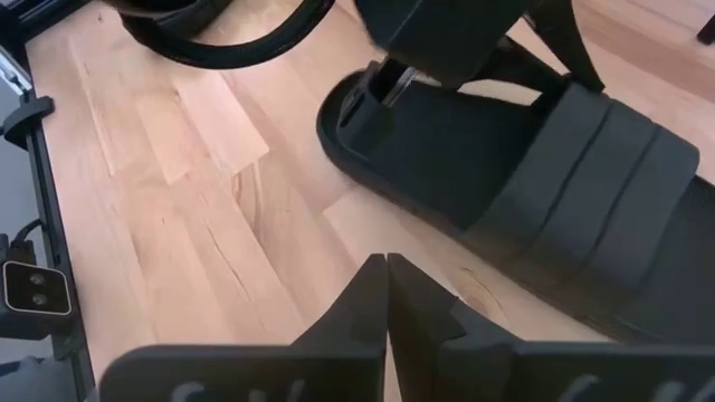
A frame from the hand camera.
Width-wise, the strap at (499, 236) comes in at 0.9 in.
